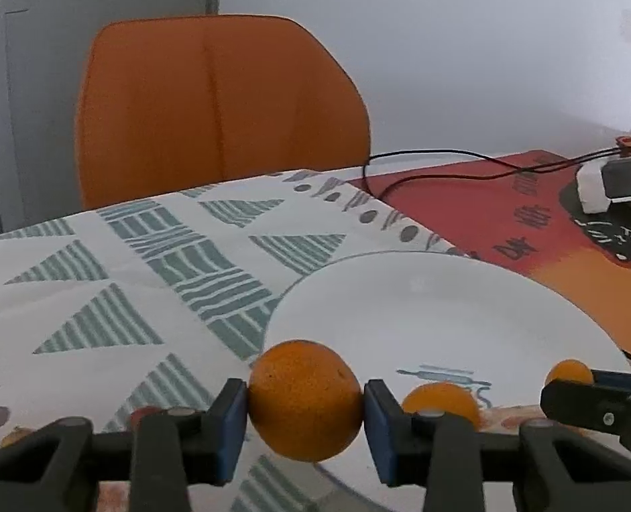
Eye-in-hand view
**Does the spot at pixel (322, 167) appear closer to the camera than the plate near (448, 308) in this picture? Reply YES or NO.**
NO.

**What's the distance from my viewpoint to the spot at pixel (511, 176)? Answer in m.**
Roughly 0.625 m.

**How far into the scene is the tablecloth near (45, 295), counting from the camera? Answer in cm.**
Roughly 30.3 cm.

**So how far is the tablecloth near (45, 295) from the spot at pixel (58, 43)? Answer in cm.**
Roughly 132.1 cm.

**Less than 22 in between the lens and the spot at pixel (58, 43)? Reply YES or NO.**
NO.

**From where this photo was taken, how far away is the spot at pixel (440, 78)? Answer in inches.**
Roughly 37.4 in.

